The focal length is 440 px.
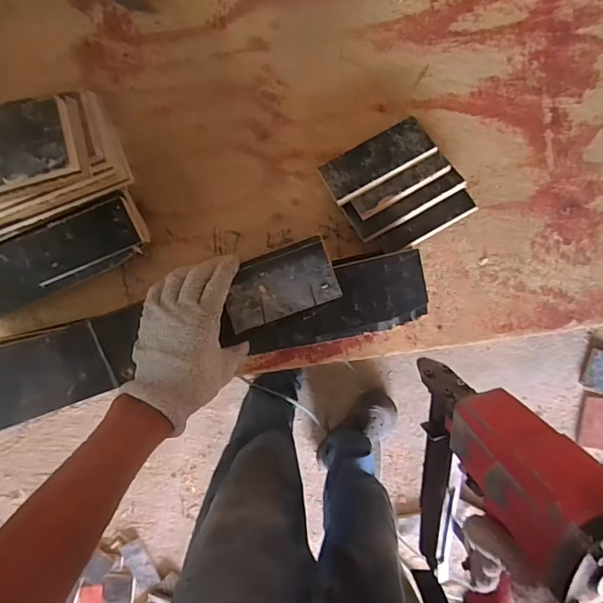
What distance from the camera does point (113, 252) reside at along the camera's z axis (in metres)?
0.55

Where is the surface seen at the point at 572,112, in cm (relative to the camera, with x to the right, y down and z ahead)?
(36.9, -25.7, 58.9)

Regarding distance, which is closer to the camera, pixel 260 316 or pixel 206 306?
pixel 206 306

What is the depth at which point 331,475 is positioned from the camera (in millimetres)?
1030

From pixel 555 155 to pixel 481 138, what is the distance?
4.14 inches

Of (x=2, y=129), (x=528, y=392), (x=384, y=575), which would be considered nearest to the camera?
(x=2, y=129)

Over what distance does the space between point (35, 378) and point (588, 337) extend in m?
1.39

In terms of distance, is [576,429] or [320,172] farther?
[576,429]

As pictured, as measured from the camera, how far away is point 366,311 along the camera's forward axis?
561 millimetres

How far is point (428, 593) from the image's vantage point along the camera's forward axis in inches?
22.39

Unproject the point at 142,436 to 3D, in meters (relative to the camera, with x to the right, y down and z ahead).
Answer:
(-0.137, 0.117, 0.382)

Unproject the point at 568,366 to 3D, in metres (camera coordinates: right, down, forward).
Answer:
(0.800, 0.195, 1.310)

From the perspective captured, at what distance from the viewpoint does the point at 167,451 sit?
4.284 feet

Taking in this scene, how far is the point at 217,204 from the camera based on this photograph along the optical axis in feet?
1.95

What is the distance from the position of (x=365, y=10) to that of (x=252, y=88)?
17.6cm

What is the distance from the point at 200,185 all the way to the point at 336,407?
894mm

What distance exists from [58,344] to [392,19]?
57.4cm

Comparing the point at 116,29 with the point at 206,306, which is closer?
the point at 206,306

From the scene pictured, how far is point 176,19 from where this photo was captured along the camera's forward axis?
569mm

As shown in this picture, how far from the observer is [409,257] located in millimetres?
546

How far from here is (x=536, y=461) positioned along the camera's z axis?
318 millimetres

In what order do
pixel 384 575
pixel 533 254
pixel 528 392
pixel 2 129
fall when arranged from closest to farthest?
pixel 2 129 → pixel 384 575 → pixel 533 254 → pixel 528 392

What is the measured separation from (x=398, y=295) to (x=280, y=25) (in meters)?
0.38
